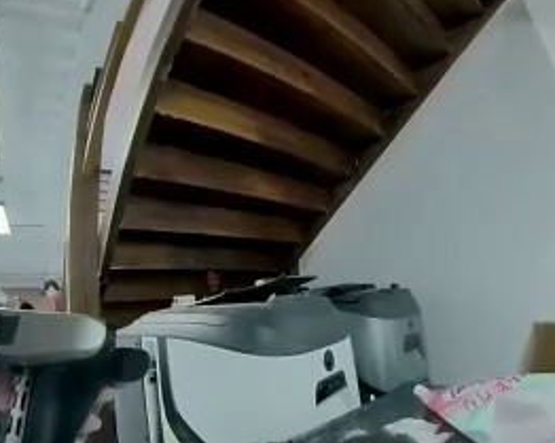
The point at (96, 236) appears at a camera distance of 1.5 meters.
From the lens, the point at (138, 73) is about 1.3 meters away.
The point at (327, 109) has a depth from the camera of 1.5 meters.
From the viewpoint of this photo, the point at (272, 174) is 1.7 meters away.
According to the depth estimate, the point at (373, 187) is 1.8 meters from the camera.
